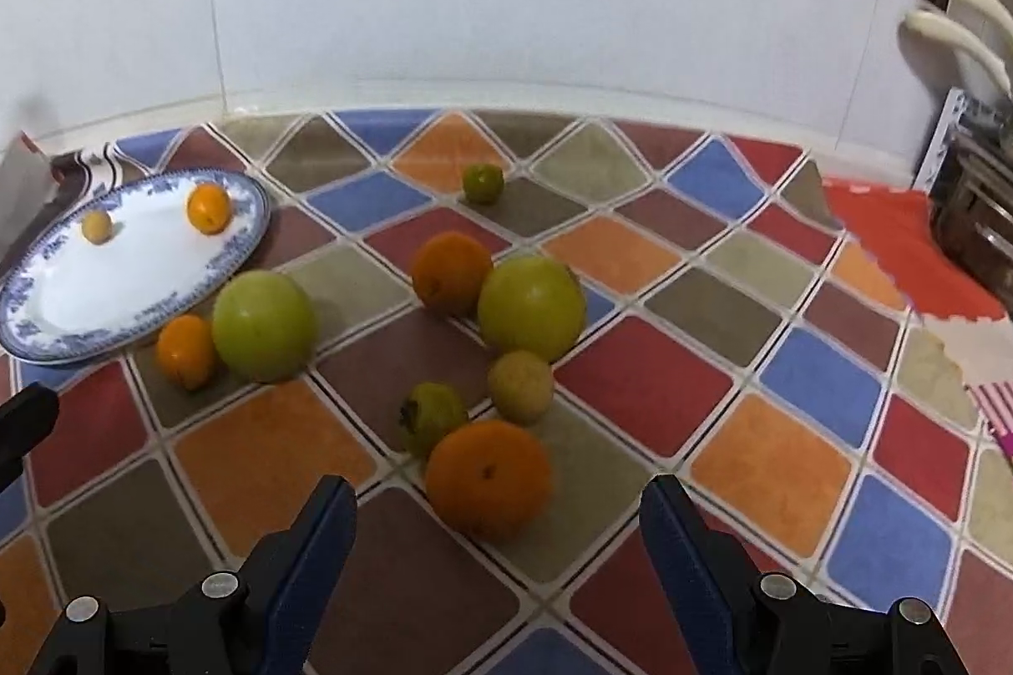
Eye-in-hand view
Q: Is the large round orange located at x=488, y=474 small enough across to fit a 1 inch opening?
A: no
Q: Depth comparison between the large round orange located at x=488, y=474 and the plate located at x=75, y=301: which is farther?
A: The plate is more distant.
